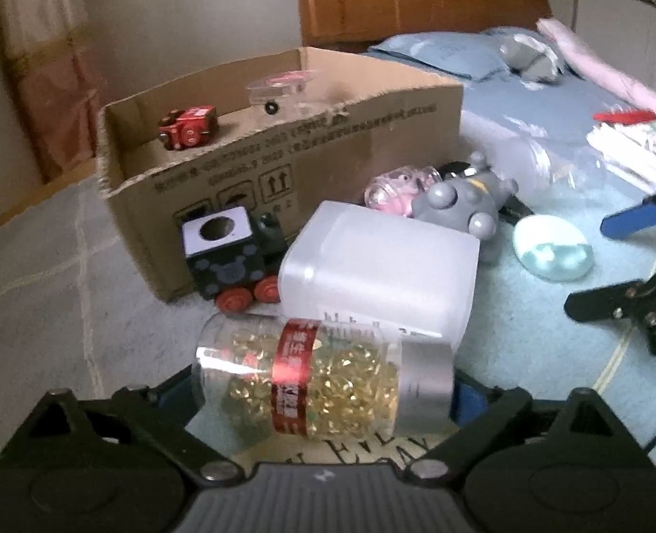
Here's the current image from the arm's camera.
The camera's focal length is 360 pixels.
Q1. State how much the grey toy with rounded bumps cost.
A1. Can't tell from the photo.

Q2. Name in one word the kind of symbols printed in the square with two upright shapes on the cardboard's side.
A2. Arrows

Q3. how far away is the brown cardboard box @ [281, 151] from pixel [61, 304]
Give it in centimeters.
A3. 17.8

Q4. Tell which is farther away: the brown cardboard box @ [281, 151] or the frosted white plastic container @ [381, 266].
A4. brown cardboard box

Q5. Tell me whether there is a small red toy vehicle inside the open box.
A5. Yes, there is.

Q6. Let me know the depth of pixel [520, 142]. Give it in centimeters.
A6. 22.0

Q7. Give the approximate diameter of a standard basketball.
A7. A standard basketball is about 24 centimetres across.

